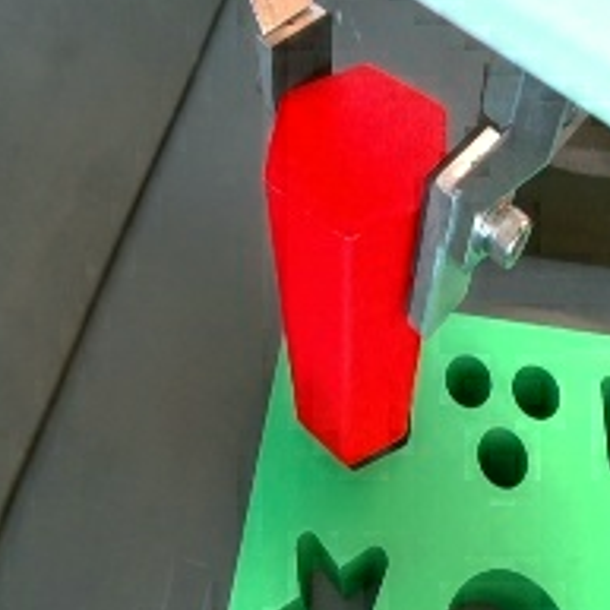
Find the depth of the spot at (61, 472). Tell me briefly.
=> From where the picture was taken, the spot at (61, 472) is about 28.9 centimeters away.
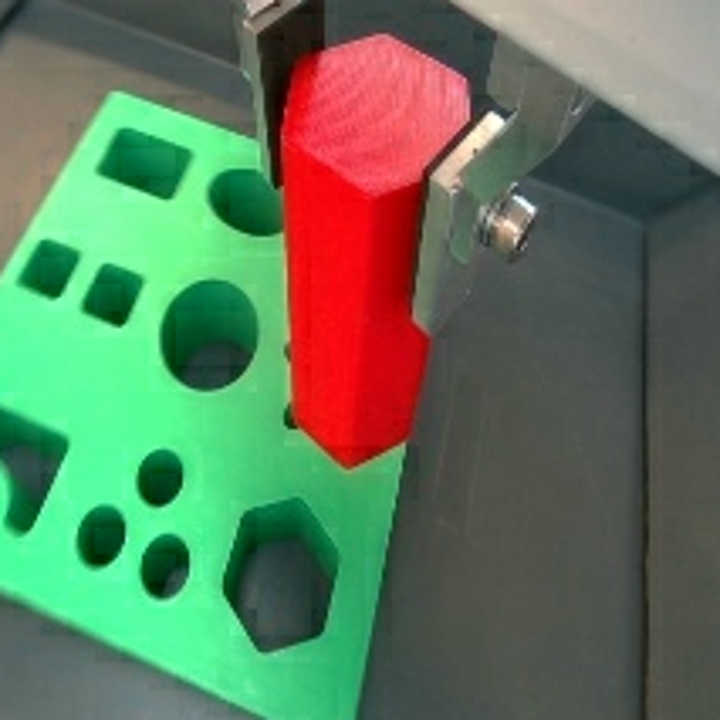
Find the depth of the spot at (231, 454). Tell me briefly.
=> From where the picture was taken, the spot at (231, 454) is about 25.5 centimeters away.
